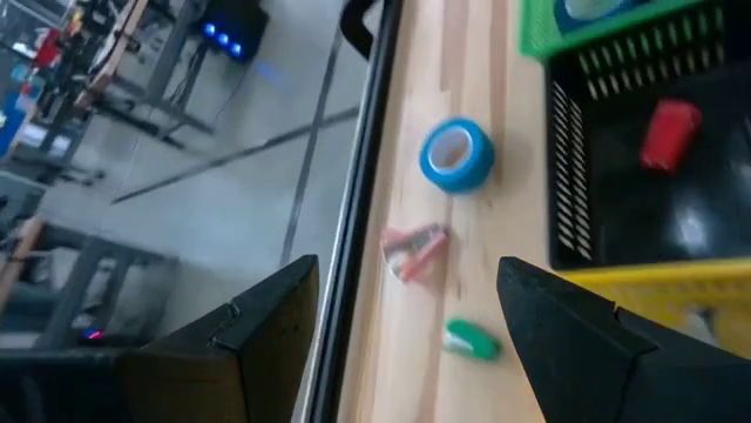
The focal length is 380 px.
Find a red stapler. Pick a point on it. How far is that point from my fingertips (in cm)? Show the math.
Where the fingertips would meet: pixel (413, 281), depth ≈ 11.0 cm
Red stapler: pixel (672, 133), depth ≈ 22.2 cm
Forward = object depth − fingertip depth = 22.2 − 11.0 = 11.2 cm
Right of the fingertips ≈ 16.4 cm
Down from the fingertips ≈ -6.7 cm
Distance = √(forward² + right² + down²) = √(11.2² + 16.4² + (-6.7)²) = 21.0 cm
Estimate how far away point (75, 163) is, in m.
3.372
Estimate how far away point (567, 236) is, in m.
0.223
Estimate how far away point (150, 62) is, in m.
3.054
